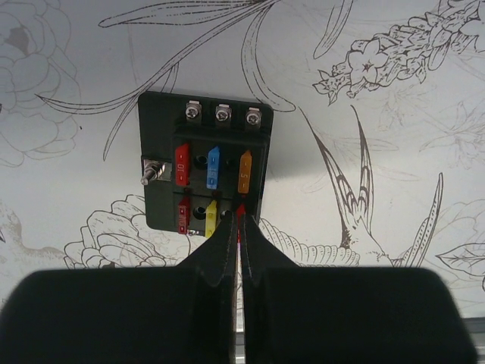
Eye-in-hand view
Prompt: Give the along-axis distance from the fingertip plane to the fuse box located at (206,144). (Unit: inches)
Response: Around 1 inch

Prompt: Before grasping the red fuse located at (183,153), should you move the gripper right? (Y/N)
Response: N

Prompt: After going 0.3 inches forward, am I still short of the red fuse located at (183,153)? (Y/N)
Response: Y

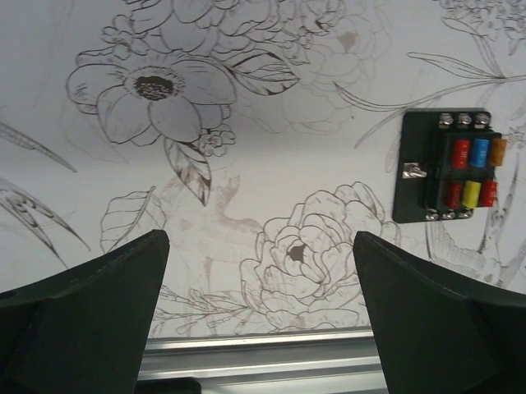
Prompt: Give the along-axis distance from the fingertip plane to the fuse box located at (452,151). (Unit: inches)
Response: Around 3 inches

Prompt: Before grasping the fuse box located at (452,151), should you move the gripper right? (Y/N)
Response: Y

Prompt: After going 2 inches forward, am I still short of the small red fuse located at (454,192)? (Y/N)
Response: Y

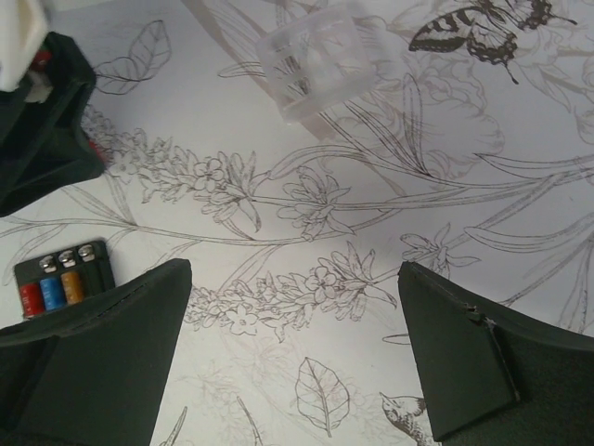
Prompt: Give the along-axis distance from the fingertip plane to the red fuse located at (32,297). (Unit: inches)
Response: Around 1 inch

Prompt: Before grasping the red fuse located at (32,297), should you move the gripper right? (Y/N)
Response: N

